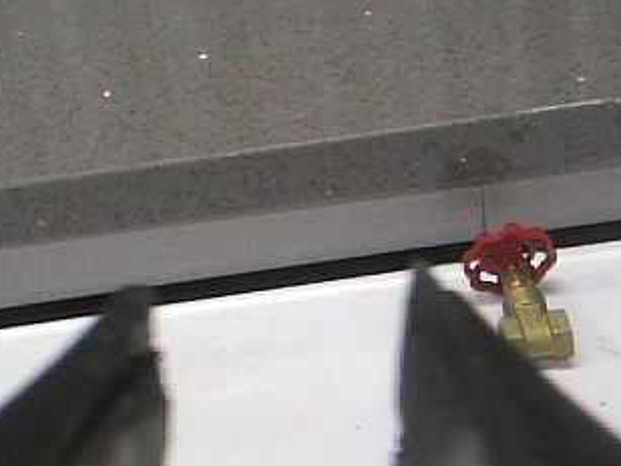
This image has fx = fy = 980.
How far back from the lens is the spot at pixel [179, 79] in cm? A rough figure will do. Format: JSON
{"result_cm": 66}
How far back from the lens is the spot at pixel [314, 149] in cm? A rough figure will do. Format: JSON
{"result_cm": 56}
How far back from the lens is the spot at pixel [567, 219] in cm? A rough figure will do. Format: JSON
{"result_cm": 60}
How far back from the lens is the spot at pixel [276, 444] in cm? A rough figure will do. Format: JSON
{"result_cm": 50}
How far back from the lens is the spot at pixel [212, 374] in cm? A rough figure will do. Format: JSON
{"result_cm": 54}
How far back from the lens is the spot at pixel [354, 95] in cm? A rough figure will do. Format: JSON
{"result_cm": 60}
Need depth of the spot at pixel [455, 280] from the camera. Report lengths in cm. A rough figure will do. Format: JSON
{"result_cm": 59}
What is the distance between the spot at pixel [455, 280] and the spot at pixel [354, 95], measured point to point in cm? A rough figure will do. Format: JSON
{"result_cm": 13}
